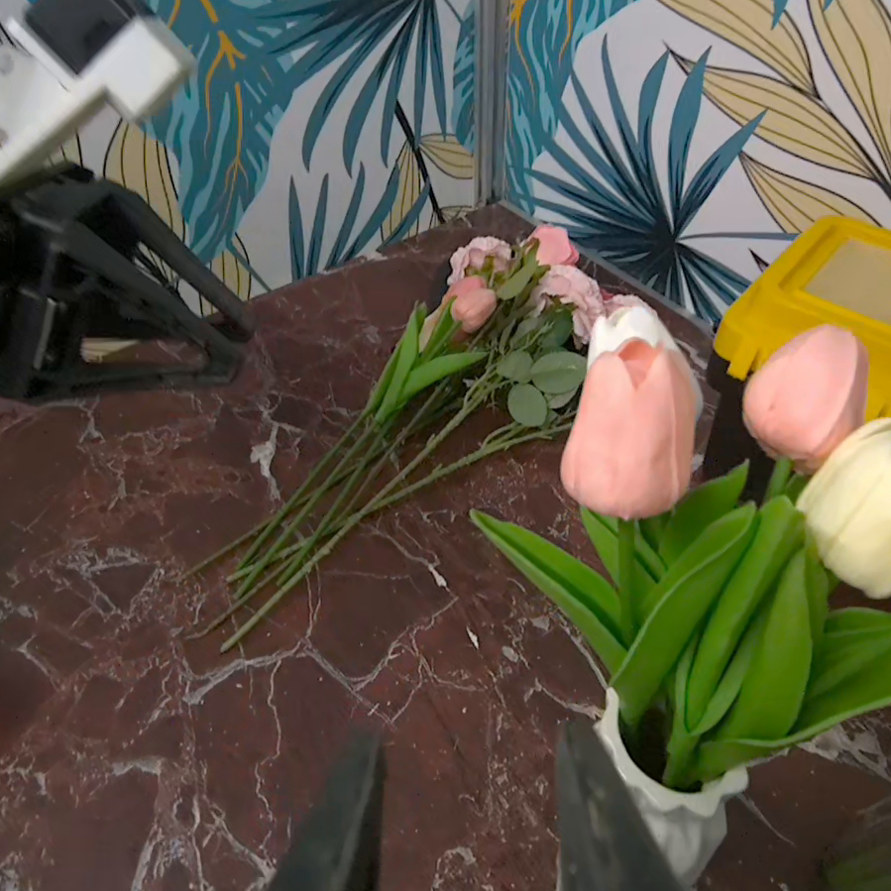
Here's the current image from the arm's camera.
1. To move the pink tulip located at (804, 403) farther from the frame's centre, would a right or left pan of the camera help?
left
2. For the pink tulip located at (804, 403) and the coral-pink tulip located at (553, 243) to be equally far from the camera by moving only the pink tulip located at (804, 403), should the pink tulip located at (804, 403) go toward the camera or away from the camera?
away from the camera
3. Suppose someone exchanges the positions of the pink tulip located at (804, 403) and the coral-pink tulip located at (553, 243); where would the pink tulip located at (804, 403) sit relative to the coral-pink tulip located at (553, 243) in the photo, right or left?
left
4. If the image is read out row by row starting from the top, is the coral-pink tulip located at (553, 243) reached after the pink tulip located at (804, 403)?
no
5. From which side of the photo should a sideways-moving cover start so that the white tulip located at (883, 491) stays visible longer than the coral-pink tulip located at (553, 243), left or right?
left
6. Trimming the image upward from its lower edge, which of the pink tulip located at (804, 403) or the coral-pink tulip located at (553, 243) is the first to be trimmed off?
the pink tulip
